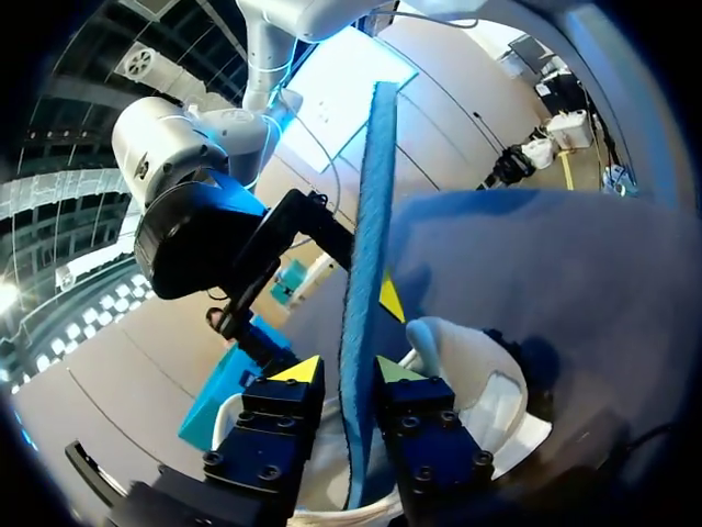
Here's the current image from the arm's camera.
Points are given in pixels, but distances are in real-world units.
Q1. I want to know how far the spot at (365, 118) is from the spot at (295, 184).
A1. Straight line: 0.97 m.

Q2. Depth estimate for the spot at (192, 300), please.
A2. The depth is 2.19 m.

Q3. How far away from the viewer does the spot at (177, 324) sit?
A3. Looks like 1.86 m.

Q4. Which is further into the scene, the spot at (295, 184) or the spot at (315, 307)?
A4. I'd go with the spot at (295, 184).

